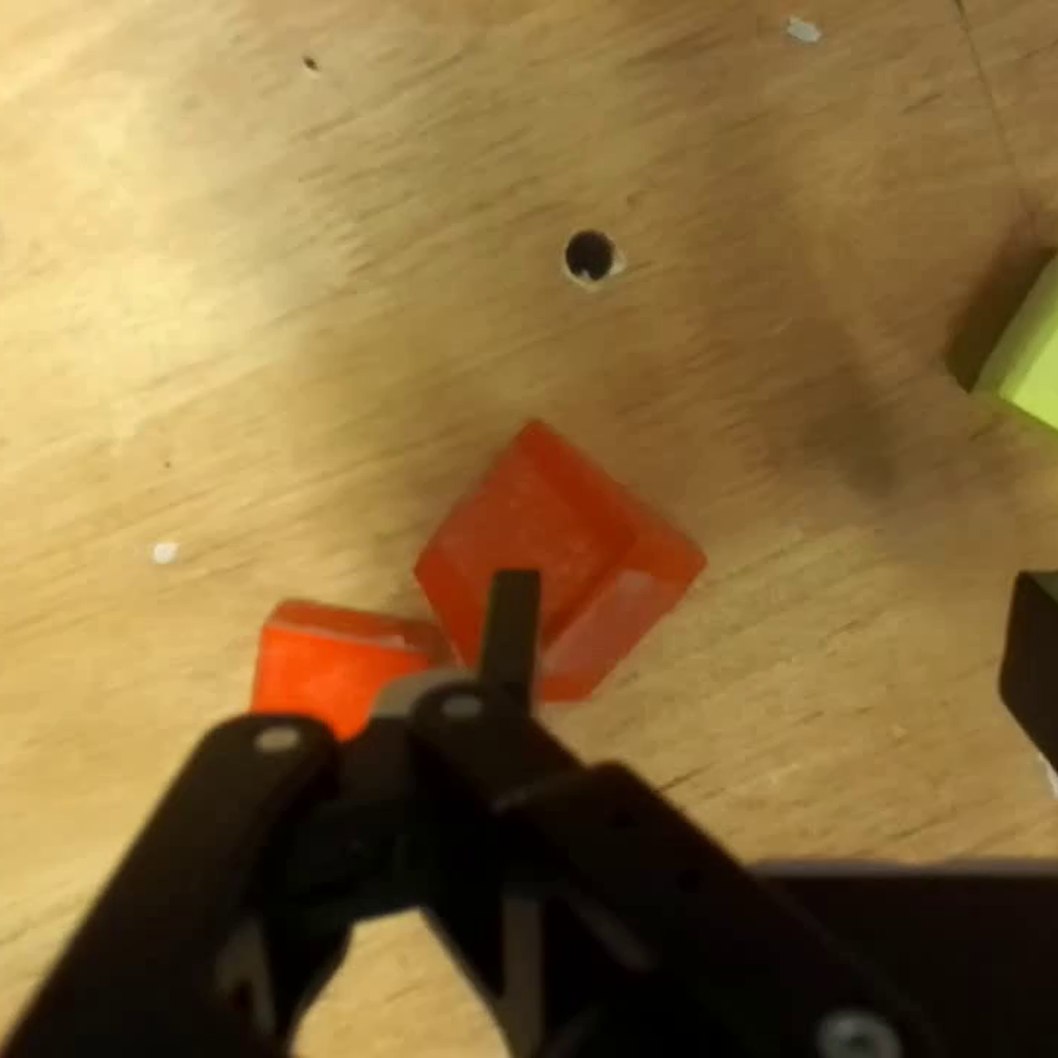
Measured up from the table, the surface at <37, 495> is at 0.0 centimetres.
